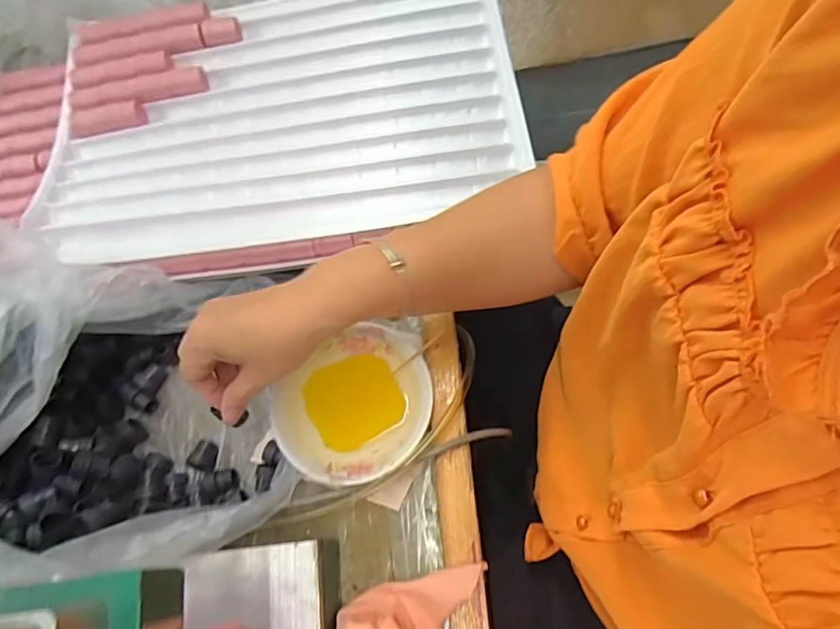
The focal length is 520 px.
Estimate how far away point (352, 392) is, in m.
0.424
